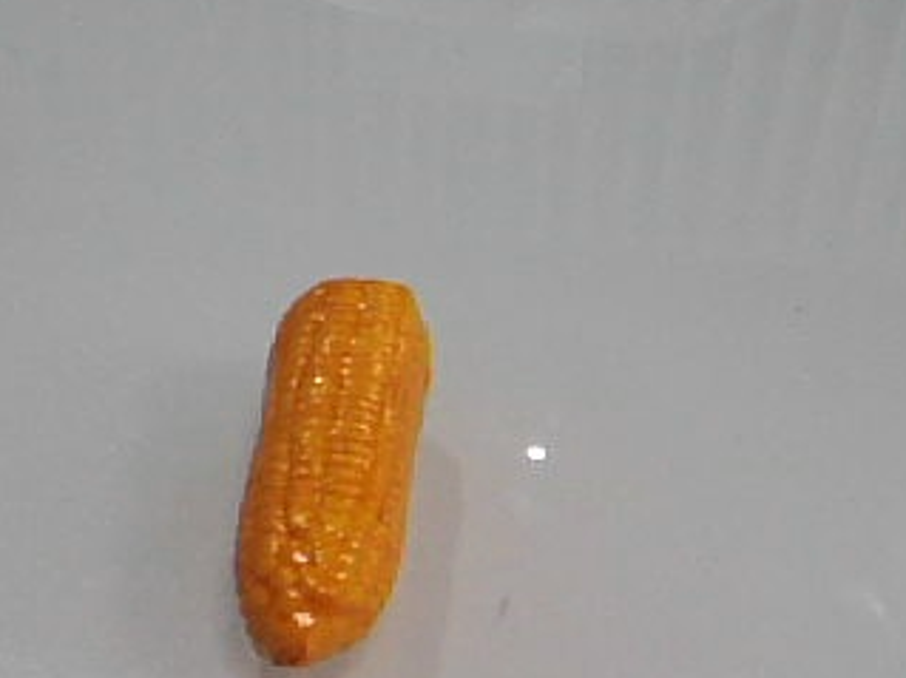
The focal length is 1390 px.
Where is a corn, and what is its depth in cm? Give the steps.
Position in the image: (333, 466)
Opposite edges: (250, 460), (413, 485)
Span in pixels = sqrt((413 - 250)**2 + (485 - 460)**2) = 165 px
True span ~ 4.0 cm
Distance = focal length * true span / span in pixels = 1390 * 4.0 / 165 = 33.7 cm
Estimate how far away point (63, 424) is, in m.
0.405
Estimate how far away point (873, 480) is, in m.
0.398
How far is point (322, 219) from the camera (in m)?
0.518
